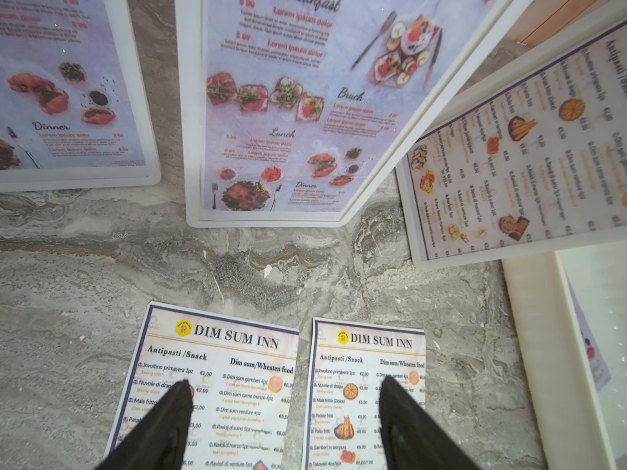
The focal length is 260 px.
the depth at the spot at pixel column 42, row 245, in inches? About 7.3 in.
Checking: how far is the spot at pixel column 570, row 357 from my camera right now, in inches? 12.2 in from the camera.
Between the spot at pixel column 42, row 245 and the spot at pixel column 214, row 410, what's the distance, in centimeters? Around 18.6 cm, point to point.
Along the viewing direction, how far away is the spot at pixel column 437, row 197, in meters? Around 0.320 m.
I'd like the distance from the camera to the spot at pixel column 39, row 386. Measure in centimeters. The camera is 16.7 cm from the spot at pixel column 39, row 386.
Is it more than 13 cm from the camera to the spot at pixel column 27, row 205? yes
